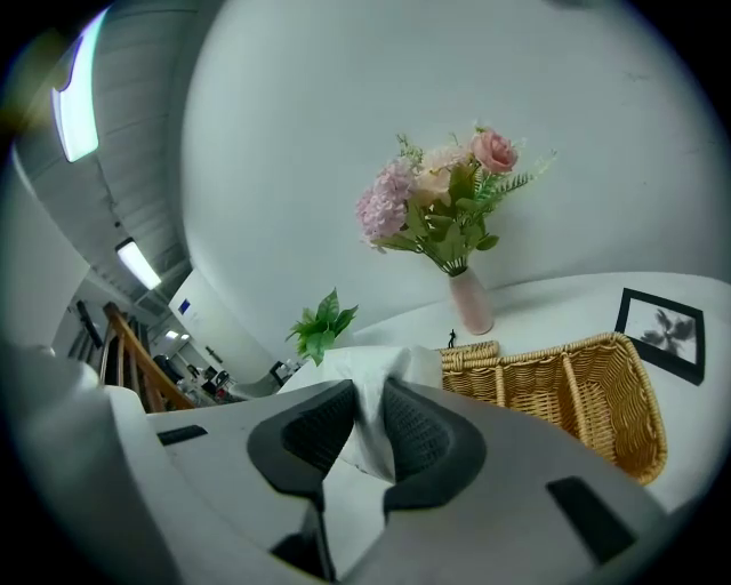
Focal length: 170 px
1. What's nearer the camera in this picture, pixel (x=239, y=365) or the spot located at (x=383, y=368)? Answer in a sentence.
It's the spot located at (x=383, y=368).
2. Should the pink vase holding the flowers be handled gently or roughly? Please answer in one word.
Gently
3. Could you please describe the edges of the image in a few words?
Dark, with rounded fisheye vignetting
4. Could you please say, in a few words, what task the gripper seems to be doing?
Picking up or moving white, tissue-like material
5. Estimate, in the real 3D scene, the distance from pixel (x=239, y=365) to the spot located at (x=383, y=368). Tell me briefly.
Estimated: 314.2 centimetres.
